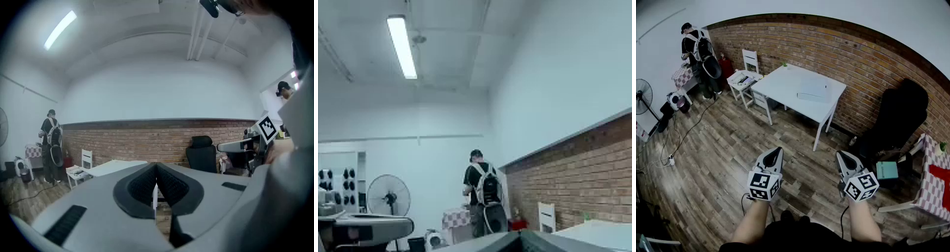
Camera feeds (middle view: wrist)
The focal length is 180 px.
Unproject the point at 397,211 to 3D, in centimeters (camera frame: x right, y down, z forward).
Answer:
(-138.1, 141.6, 288.3)

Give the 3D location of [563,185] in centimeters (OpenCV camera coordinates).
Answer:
(81.7, 56.4, 148.7)

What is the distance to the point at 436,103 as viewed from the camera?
3745 millimetres

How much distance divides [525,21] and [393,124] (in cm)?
291.6

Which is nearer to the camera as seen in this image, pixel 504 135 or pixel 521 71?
pixel 521 71

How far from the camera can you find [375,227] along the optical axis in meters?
0.197

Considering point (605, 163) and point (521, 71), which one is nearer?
point (605, 163)

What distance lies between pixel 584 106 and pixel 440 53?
2526 mm

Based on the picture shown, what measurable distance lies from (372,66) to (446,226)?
3054 mm

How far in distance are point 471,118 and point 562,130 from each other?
2517 millimetres

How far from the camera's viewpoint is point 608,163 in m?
0.965

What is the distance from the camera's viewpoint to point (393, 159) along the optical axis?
3339mm

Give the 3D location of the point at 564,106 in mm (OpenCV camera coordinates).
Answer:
(686, -162, 1280)

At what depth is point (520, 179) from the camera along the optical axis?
2.582 meters

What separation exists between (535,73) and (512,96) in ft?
2.409

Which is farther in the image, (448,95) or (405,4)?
(448,95)

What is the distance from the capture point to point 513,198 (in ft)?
9.482

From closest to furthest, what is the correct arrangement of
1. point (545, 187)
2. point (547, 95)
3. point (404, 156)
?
point (547, 95)
point (545, 187)
point (404, 156)

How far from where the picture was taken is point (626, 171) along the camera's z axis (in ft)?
2.660

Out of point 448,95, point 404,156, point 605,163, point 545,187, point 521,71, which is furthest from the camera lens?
point 448,95

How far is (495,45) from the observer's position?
8.828 ft

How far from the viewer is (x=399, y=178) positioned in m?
3.237

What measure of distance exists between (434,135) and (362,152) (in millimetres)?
1430
